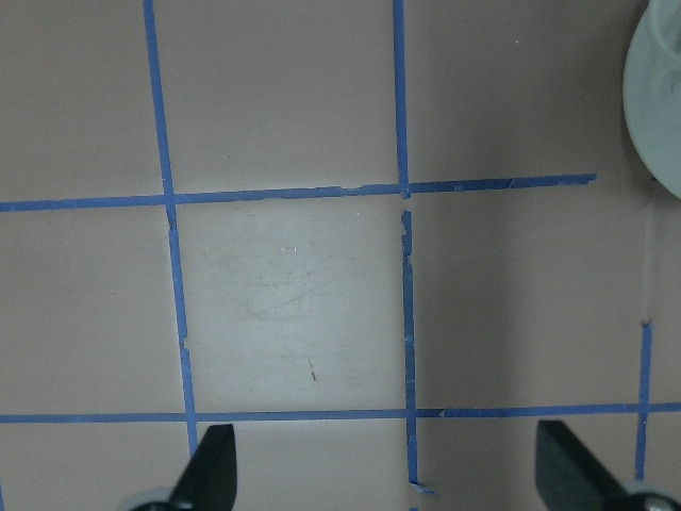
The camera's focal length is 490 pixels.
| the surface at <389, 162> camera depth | 48.1 cm |
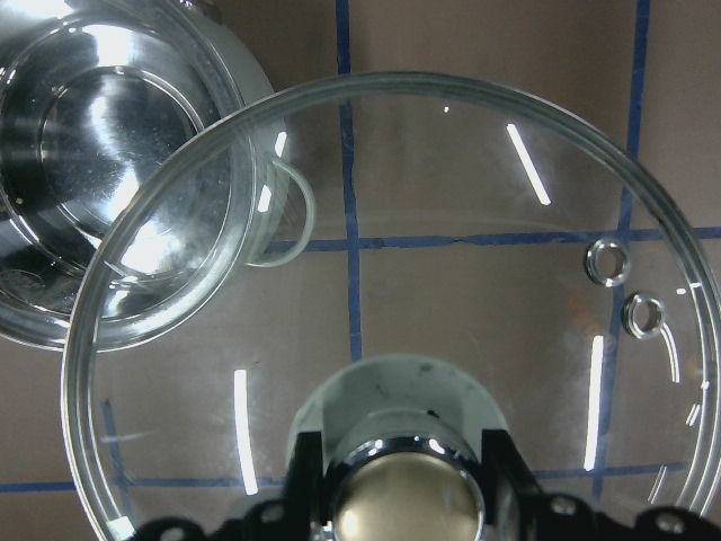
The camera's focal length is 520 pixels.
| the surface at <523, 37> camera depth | 41.2 cm |
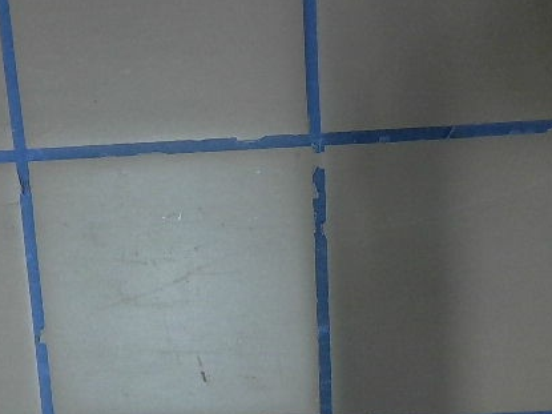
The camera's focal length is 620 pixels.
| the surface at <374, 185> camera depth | 49.0 cm |
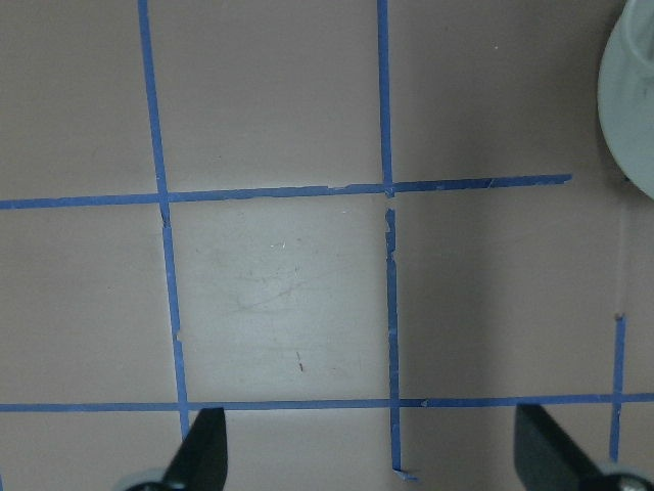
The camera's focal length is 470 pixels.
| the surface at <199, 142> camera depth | 48.9 cm |
